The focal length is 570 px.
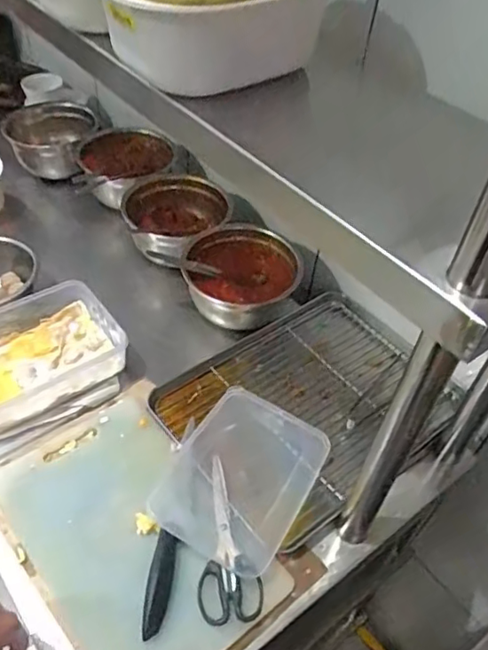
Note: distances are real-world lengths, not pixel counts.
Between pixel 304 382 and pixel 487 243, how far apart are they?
528 mm

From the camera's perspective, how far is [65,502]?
0.723m

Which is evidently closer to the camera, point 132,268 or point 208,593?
point 208,593

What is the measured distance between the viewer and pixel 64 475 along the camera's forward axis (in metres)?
0.749

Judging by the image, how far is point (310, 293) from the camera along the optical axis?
3.482ft

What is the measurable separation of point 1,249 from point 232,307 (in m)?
0.422

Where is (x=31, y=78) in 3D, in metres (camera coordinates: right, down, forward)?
(-0.477, -0.552, 1.298)

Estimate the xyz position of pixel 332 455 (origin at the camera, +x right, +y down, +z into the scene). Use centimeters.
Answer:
(12.6, 18.6, 81.4)

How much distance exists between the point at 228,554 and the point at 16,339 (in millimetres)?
463

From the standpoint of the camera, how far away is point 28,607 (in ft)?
2.108

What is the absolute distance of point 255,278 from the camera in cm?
91.4

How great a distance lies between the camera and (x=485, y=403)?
714 millimetres

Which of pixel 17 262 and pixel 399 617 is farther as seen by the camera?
pixel 399 617

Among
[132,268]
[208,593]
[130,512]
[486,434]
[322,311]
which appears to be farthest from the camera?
[132,268]

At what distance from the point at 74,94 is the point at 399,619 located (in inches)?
59.27

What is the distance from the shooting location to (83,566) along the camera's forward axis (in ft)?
2.208

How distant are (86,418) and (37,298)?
208 mm

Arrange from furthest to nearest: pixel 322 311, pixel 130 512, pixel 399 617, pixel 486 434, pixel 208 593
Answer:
pixel 399 617 → pixel 322 311 → pixel 486 434 → pixel 130 512 → pixel 208 593

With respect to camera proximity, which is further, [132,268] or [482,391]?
[132,268]

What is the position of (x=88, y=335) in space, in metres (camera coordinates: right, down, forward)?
(-0.247, 0.017, 0.904)

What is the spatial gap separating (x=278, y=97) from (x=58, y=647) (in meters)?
0.660

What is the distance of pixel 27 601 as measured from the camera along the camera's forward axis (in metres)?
0.646

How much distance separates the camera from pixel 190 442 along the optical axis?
2.525 ft
